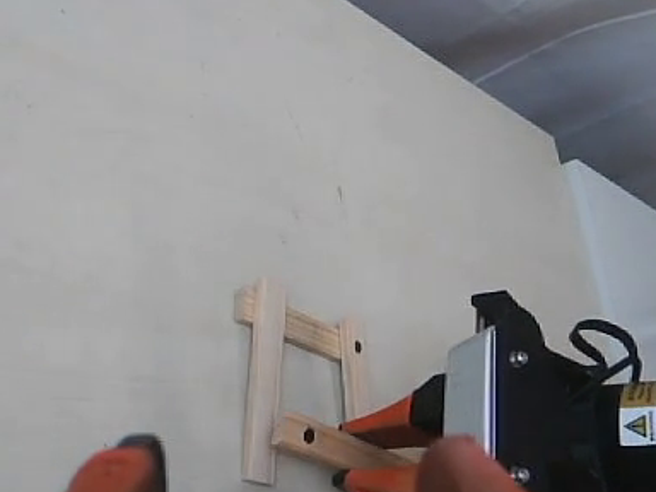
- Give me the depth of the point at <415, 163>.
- 69.9cm
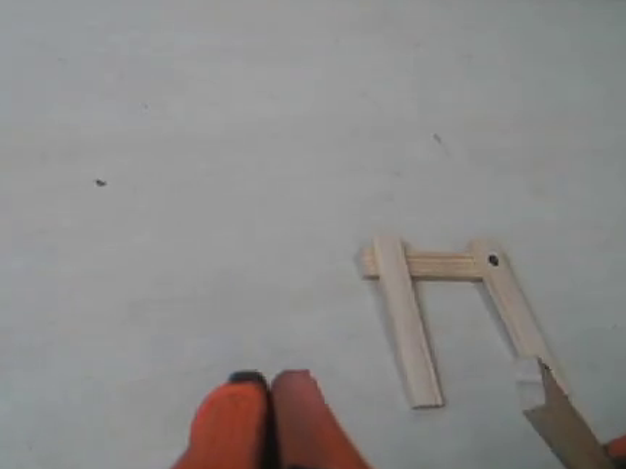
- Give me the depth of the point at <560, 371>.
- 46.6cm
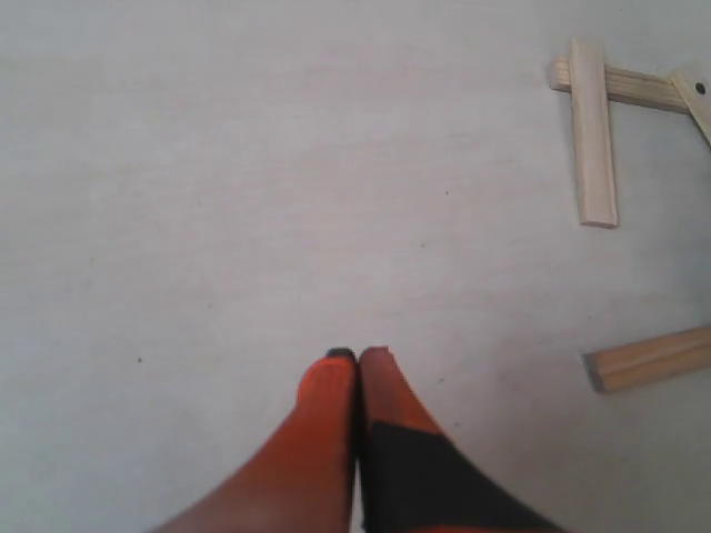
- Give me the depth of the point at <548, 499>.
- 22.9cm
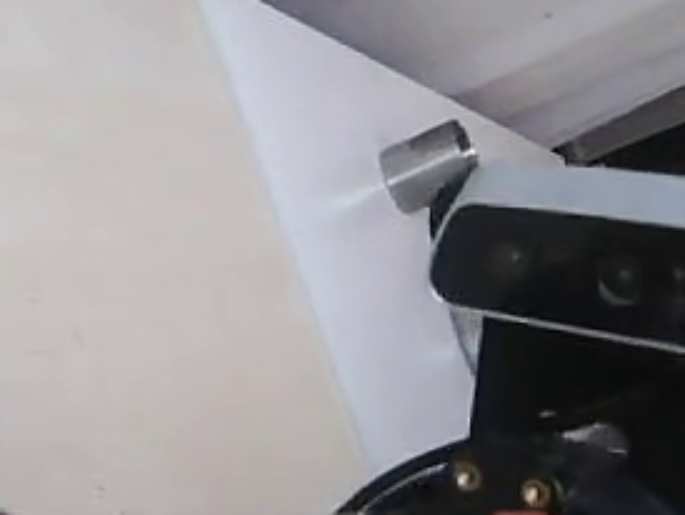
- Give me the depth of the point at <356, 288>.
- 103.1cm
